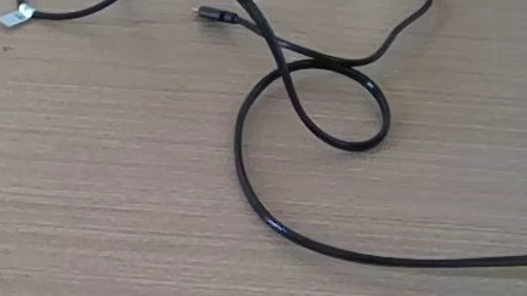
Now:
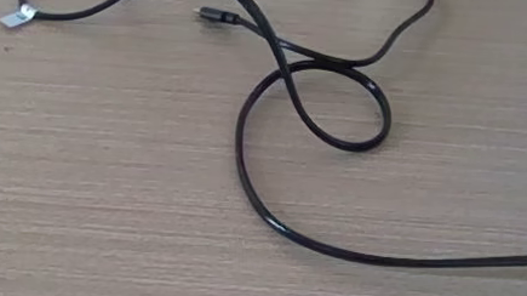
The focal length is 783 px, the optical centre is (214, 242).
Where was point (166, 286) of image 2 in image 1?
[164, 287]
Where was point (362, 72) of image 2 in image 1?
[361, 71]
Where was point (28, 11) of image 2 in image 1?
[26, 10]
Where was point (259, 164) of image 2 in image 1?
[258, 164]
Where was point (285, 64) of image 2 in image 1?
[284, 64]
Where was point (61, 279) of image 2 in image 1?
[59, 280]
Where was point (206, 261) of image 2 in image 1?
[204, 261]
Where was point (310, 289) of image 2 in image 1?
[309, 289]
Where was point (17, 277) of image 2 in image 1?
[15, 277]
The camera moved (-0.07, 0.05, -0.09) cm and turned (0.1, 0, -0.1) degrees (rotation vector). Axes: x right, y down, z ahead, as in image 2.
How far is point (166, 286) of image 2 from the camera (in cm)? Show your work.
In image 1: (164, 287)
Lens distortion: small
Without the rotation = (164, 287) rotated by (-0.1, 0, 0.1) degrees = (164, 288)
Parallax in x = 164 - 166 = -2 px, too small to triangulate
Depth by eye ≈ 30.6 cm
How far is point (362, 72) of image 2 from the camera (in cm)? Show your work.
In image 1: (361, 71)
Lens distortion: small
Without the rotation = (361, 71) rotated by (-0.1, 0, 0.1) degrees = (361, 73)
Parallax in x = 361 - 362 = -1 px, too small to triangulate
Depth by eye ≈ 40.0 cm
